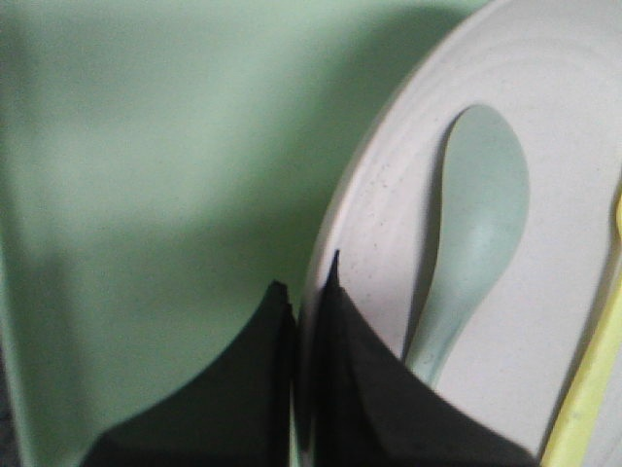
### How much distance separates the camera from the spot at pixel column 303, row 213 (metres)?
Approximately 0.179 metres.

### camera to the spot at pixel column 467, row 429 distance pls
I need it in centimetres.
Estimated at 6.3 centimetres.

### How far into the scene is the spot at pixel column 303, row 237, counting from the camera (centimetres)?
The spot at pixel column 303, row 237 sits about 17.8 centimetres away.

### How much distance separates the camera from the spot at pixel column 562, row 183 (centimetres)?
Estimated at 19.5 centimetres.

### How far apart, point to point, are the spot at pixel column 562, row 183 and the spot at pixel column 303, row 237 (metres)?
My estimate is 0.108 metres.

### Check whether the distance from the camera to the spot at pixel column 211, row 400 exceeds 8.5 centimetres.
No

